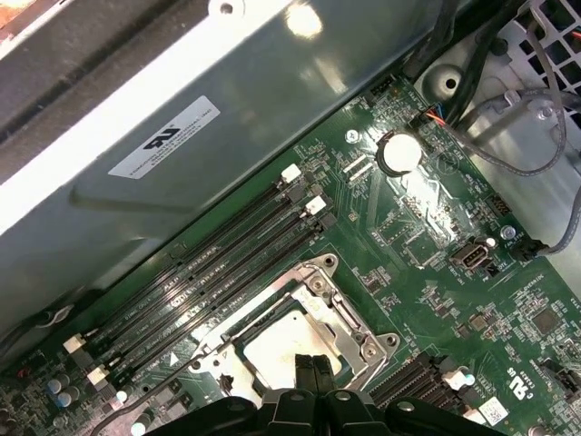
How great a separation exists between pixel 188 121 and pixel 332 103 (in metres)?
0.116

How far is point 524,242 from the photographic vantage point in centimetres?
19.2

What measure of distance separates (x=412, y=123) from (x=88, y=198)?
165mm

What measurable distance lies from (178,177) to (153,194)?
1.0cm

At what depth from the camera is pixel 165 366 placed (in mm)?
201

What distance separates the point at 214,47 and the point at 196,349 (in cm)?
18.3

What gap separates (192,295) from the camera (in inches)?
7.83

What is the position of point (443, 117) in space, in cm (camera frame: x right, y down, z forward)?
(8.9, -6.1, 20.7)

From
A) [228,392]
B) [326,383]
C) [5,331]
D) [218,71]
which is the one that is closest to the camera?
[218,71]

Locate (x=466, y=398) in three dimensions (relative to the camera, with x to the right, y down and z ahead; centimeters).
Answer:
(8.8, 8.9, 17.9)

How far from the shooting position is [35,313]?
16.8 centimetres

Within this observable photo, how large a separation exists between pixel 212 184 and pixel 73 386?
0.477 ft

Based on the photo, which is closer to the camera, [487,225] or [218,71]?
[218,71]

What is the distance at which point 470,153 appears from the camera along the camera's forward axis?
0.669 feet

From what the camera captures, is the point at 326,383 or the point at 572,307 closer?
the point at 326,383

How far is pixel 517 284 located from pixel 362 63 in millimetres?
146

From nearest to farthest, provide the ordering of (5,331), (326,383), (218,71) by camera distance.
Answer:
(218,71), (326,383), (5,331)

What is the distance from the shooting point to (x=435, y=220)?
0.648 feet

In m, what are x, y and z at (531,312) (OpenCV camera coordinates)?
(0.134, 0.050, 0.197)

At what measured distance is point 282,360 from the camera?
0.191 m

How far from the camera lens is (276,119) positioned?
14.5 centimetres

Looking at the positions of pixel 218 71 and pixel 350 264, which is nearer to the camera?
pixel 218 71

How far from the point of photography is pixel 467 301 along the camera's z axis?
7.78 inches
